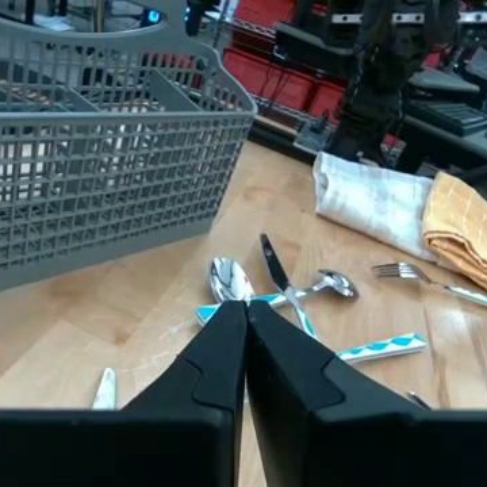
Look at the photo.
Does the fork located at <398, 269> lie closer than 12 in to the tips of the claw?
No
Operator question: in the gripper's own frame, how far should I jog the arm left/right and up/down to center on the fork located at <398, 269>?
8.1 in right, then 5.4 in down
